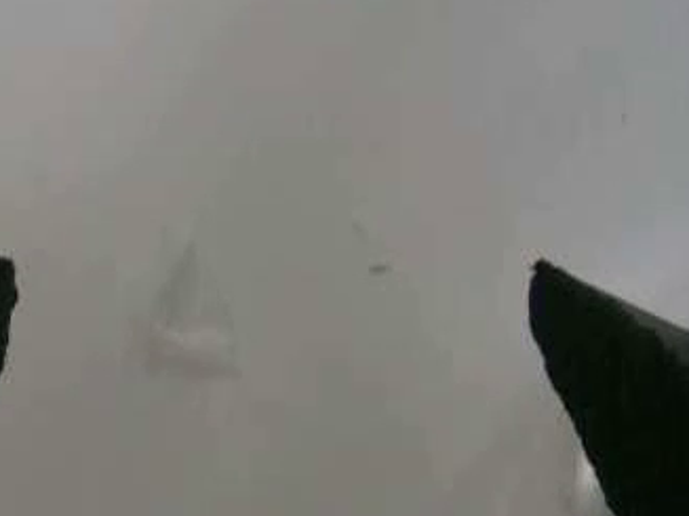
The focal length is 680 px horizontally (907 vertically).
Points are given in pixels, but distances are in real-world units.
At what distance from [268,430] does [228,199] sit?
115 mm

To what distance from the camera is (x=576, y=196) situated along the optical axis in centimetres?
43.6

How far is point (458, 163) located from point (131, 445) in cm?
24.5

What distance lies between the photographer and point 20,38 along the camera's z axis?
0.390 m

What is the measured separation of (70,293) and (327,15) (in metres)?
0.204

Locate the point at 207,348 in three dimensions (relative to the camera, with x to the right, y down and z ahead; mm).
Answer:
(-88, 43, 427)

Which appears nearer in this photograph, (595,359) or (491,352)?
(595,359)

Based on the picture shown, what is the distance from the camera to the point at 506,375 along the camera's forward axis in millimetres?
448

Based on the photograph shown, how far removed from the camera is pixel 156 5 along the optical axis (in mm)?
396

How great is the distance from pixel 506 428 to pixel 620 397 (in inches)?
13.85

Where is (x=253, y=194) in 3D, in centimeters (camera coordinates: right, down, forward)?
(-5.6, -2.9, 41.7)

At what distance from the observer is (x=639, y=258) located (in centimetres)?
44.4

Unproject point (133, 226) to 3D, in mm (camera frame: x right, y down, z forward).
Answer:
(-132, -15, 412)

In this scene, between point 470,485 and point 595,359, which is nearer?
point 595,359

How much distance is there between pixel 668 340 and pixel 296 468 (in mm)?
360

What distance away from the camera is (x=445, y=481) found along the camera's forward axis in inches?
17.85

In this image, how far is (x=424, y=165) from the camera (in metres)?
0.425

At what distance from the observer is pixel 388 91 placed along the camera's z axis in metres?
0.417

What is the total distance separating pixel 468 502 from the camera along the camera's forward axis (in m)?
0.456

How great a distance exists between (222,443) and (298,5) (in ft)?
0.689

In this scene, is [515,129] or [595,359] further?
[515,129]
